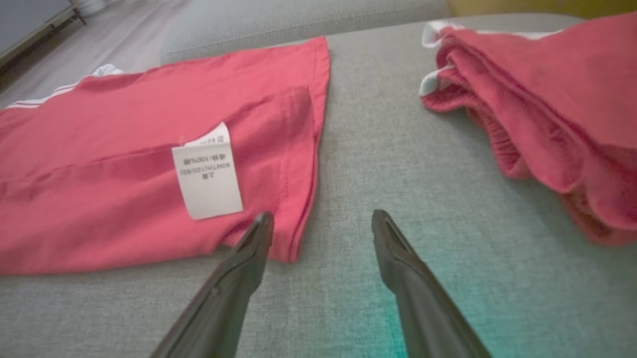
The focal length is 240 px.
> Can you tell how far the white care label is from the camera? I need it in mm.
113 mm
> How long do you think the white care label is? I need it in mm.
38 mm
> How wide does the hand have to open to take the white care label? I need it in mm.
26 mm
